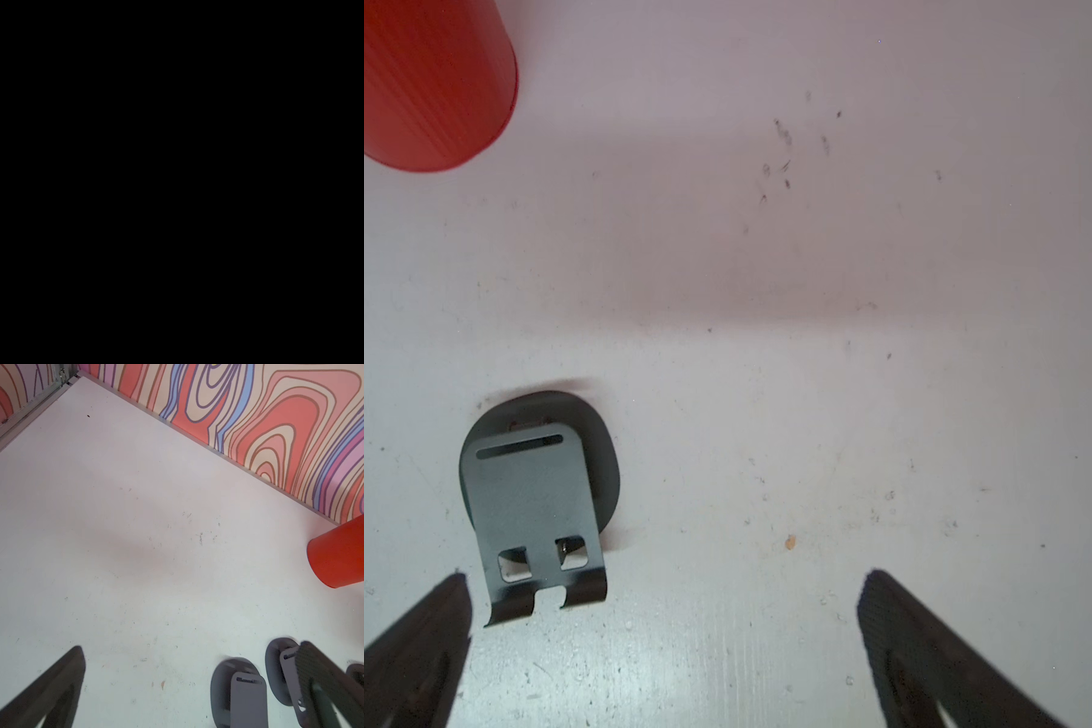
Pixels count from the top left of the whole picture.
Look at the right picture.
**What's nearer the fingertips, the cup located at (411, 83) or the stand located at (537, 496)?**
stand

